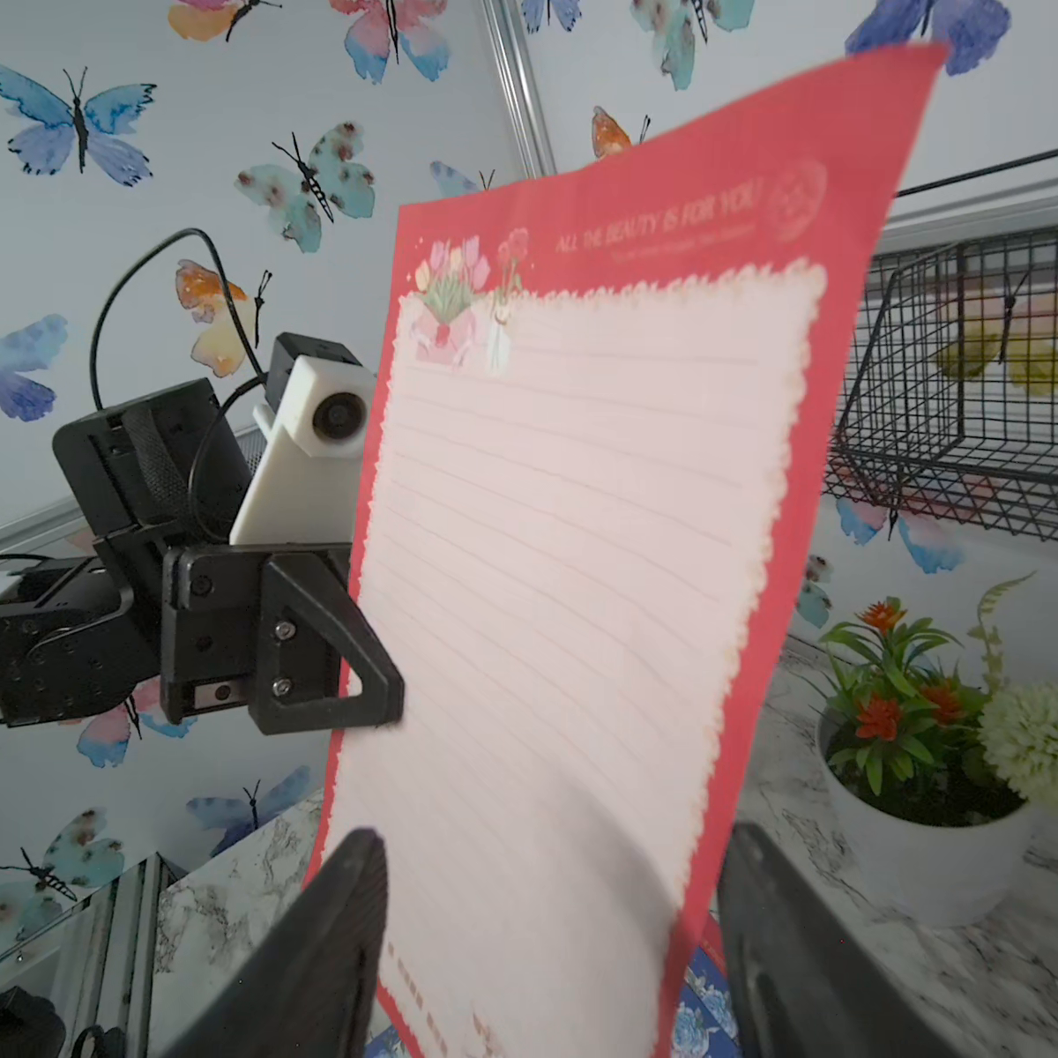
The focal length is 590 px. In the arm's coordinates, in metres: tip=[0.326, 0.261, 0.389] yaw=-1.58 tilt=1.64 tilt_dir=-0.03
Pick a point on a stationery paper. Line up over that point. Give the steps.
Stationery paper: at (623, 317)
Going straight down, the gripper lands at: (604, 1045)
Gap right in the image ≈ 0.035 m
Gap up in the image ≈ 0.053 m
Image right, in the arm's axes = (cos(yaw), sin(yaw)) = (cos(-1.58), sin(-1.58)) = (-0.009, -1.000)
Image up, in the arm's axes = (-sin(yaw), cos(yaw)) = (1.000, -0.009)
Move = gap right · image right + gap up · image up = 0.035 · (-0.009, -1.000) + 0.053 · (1.000, -0.009) = (0.053, -0.035) m
Goal = tip + move = (0.326, 0.261) + (0.053, -0.035) = (0.379, 0.226) m
Length of the move = √(0.053² + (-0.035)²) = 0.064 m
Already lined up (within 0.02 m)? 0.064 ≥ 0.02, so no
